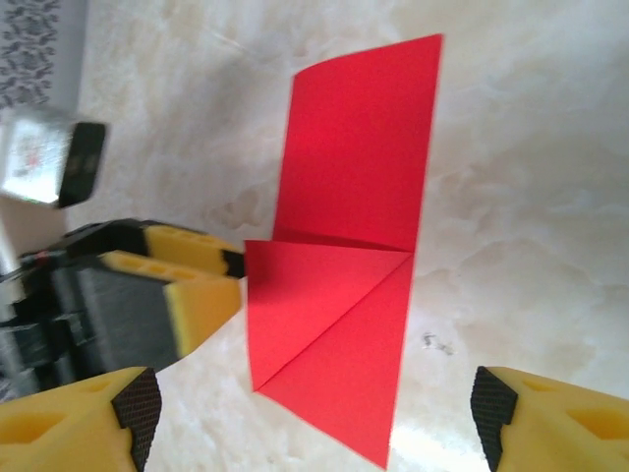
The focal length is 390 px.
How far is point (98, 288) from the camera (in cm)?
15.9
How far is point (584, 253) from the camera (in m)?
0.127
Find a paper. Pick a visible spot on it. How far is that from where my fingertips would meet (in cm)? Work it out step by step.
Where the fingertips would meet: pixel (317, 386), depth ≈ 9.3 cm
Paper: pixel (328, 289), depth ≈ 20.3 cm
Ahead = object depth - fingertip depth = 20.3 - 9.3 = 11.0 cm
Right of the fingertips ≈ 0.7 cm
Down from the fingertips ≈ -0.9 cm
Straight-line distance = sqrt(ahead^2 + right^2 + down^2) = sqrt(11.0^2 + 0.7^2 + (-0.9)^2) = 11.1 cm
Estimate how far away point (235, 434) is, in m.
0.254
